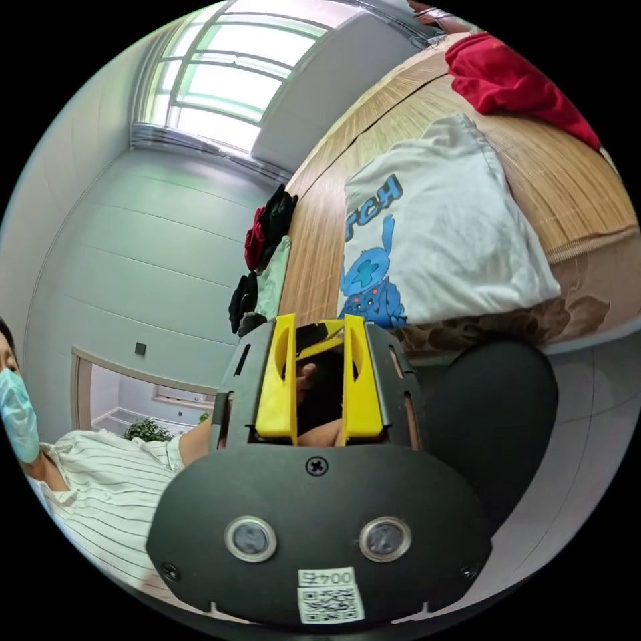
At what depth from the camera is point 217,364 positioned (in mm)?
2130

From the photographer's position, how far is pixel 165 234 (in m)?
1.916

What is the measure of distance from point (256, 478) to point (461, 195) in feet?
1.229

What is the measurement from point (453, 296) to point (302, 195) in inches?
52.68

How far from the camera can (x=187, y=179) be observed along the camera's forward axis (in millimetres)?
2065

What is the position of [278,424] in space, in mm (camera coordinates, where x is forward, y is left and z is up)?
(62, 15, -36)

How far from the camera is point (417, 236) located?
0.276 meters

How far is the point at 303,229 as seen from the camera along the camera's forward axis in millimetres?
898

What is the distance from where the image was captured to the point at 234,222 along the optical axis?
246.6 centimetres

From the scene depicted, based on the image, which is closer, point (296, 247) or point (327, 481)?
point (327, 481)

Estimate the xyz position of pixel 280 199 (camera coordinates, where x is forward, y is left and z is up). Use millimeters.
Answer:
(1150, 276, 901)

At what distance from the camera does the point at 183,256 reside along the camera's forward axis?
80.71 inches

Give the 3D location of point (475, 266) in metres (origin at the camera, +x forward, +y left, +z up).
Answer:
(0.182, -0.199, 0.076)

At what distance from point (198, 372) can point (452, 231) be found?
8.376ft

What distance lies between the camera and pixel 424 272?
256 mm

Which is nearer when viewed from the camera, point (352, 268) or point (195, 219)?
point (352, 268)

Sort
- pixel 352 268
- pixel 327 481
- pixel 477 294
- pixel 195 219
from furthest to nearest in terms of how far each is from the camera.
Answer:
pixel 195 219
pixel 352 268
pixel 477 294
pixel 327 481

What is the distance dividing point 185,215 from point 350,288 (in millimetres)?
3077

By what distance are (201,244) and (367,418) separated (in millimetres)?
2959

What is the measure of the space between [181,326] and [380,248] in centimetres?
244.2

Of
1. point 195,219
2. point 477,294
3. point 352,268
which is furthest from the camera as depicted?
point 195,219

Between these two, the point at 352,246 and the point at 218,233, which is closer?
the point at 352,246

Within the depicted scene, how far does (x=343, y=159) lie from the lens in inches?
28.75
